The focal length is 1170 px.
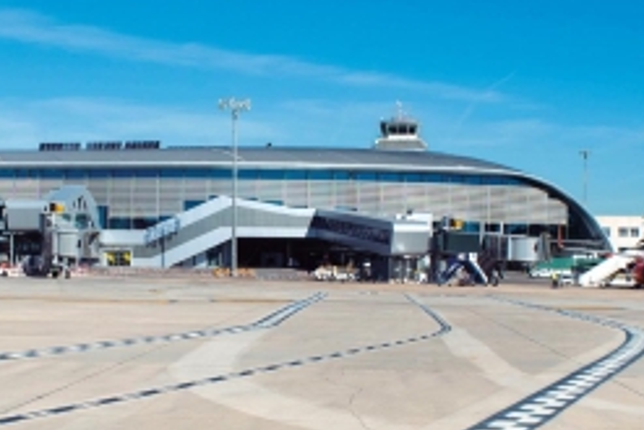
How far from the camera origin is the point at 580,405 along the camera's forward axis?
17.8m

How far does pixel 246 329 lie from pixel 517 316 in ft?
48.9

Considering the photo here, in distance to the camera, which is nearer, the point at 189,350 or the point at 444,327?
the point at 189,350

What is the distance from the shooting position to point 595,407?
57.5 feet

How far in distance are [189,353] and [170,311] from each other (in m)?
19.3

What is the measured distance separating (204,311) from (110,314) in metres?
4.89

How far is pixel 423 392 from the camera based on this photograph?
63.0 feet

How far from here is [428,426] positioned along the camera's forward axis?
50.2 ft

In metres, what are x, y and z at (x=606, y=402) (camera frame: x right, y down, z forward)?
(4.38, 2.89, 18.24)

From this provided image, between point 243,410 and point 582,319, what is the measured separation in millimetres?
31094

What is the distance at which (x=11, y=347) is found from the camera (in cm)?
2669

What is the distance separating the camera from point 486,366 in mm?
24229

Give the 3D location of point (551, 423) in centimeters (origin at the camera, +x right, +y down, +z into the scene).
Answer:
(304, 277, 1573)

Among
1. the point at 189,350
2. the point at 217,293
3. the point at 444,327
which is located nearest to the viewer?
the point at 189,350

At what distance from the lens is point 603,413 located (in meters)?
16.9

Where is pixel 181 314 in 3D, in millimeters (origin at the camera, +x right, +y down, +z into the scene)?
(-5224, 3672, 43648)

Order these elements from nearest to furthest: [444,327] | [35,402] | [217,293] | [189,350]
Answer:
[35,402]
[189,350]
[444,327]
[217,293]

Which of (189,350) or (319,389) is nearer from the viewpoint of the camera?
(319,389)

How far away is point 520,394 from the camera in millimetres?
19025

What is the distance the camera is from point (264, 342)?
98.3ft

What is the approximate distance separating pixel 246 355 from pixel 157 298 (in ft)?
107

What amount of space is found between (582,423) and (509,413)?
4.08 ft
